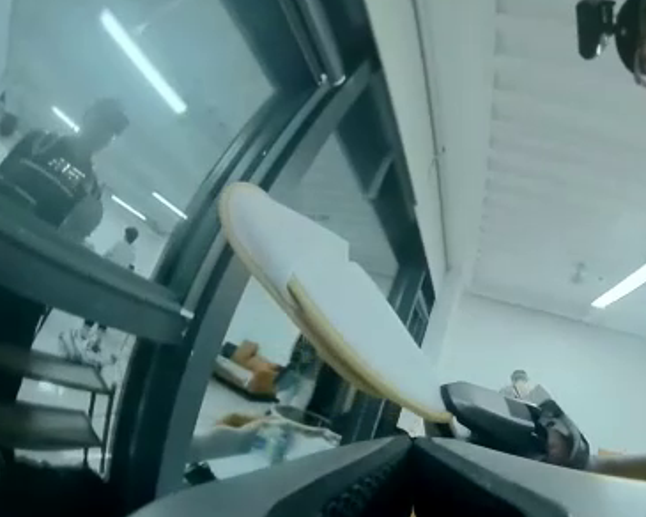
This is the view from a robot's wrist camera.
Looking through the camera, the spot at pixel [629, 270] is about 1.63 m away.
The picture puts the spot at pixel [533, 370] at a depth of 2.61 m.
The spot at pixel [533, 370] and the spot at pixel [476, 365] sit about 0.82 m from each other.
The estimated distance from the spot at pixel [455, 62] to the spot at pixel [565, 209] is 1.64 m.
